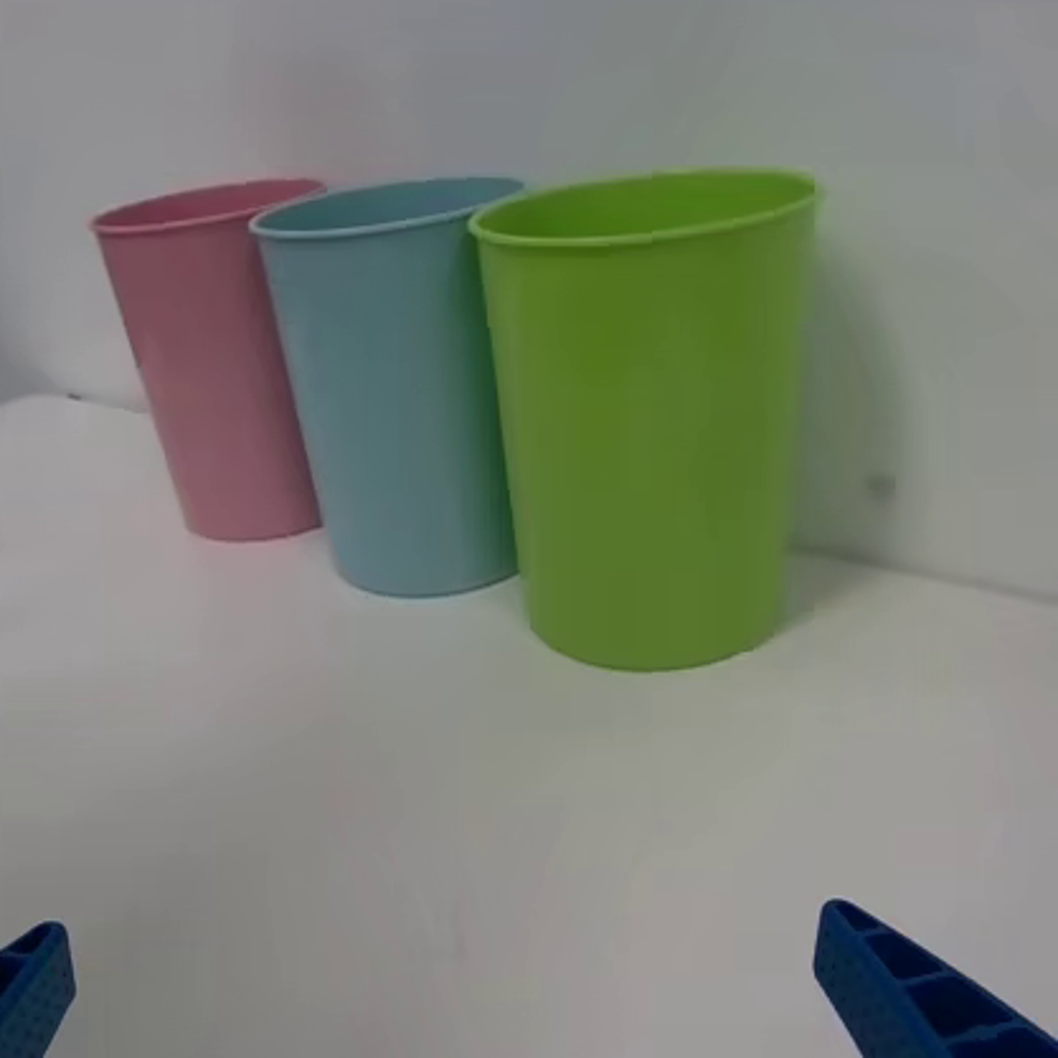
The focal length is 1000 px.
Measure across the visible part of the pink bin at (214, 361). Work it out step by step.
Actual size ≈ 26.2 cm
Edges: (208, 189), (208, 539)
Apparent size = 539 - 189 = 350 px
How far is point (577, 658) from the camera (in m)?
0.551
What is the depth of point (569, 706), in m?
0.518
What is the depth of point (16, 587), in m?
0.720
